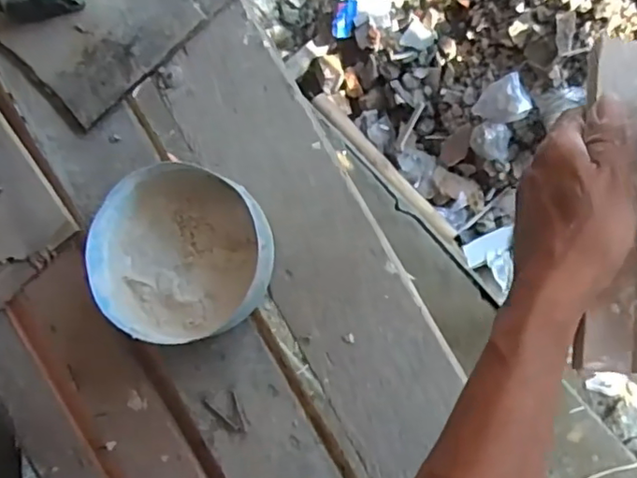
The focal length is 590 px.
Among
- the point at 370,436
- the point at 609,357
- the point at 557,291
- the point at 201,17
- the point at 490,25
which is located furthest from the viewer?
the point at 490,25

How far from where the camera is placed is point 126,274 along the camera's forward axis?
0.589 m

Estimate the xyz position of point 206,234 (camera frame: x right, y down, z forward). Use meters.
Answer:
(-0.106, -0.004, 0.577)

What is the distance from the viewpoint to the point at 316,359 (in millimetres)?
543

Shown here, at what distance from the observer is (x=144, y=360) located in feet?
1.996

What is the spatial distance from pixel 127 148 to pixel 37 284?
0.169m

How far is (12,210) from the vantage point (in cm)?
63.5

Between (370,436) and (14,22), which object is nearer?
(370,436)

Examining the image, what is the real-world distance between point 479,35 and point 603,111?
2.124 meters

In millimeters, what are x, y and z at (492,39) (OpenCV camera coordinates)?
(666, -758, 2230)

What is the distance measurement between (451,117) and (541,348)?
2240 mm

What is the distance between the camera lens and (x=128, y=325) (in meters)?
0.544

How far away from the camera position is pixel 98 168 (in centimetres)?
63.0

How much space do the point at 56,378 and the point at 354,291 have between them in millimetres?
331

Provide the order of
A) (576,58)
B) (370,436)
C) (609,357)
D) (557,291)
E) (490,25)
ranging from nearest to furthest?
(557,291) < (609,357) < (370,436) < (576,58) < (490,25)

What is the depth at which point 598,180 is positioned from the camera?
29.4 cm

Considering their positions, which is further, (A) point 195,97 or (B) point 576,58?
(B) point 576,58

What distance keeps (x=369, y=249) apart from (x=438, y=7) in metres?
2.112

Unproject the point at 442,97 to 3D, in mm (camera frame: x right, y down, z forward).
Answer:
(516, -580, 2417)

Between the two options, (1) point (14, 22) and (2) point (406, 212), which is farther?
(2) point (406, 212)

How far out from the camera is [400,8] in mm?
2470

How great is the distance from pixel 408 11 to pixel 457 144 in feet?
1.931

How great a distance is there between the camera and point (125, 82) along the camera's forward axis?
62.1 cm
